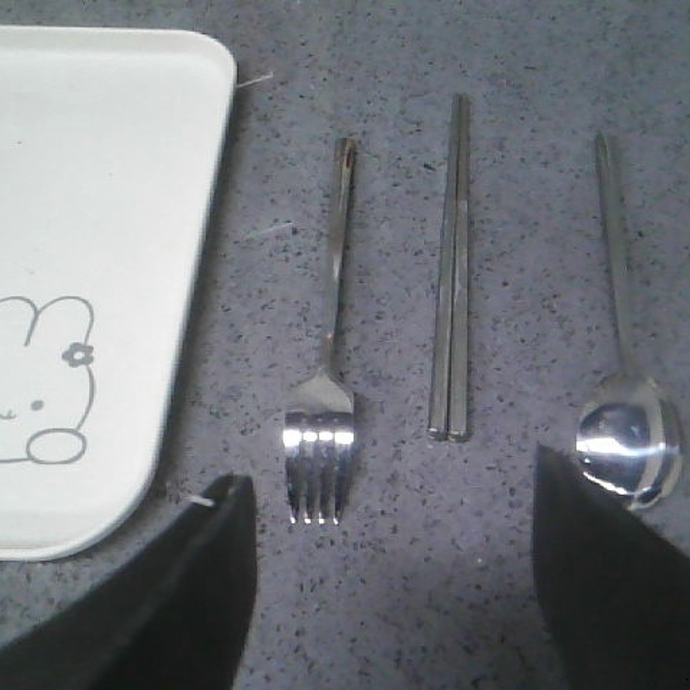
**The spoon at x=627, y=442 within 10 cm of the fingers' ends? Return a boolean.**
false

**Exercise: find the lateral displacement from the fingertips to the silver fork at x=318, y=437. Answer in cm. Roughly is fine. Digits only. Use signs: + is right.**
-3

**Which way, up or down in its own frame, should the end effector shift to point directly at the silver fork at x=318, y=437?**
down

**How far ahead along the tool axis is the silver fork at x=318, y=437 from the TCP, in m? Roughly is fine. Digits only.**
0.13

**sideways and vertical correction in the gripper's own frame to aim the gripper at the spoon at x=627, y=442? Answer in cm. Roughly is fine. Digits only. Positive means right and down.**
8, 6

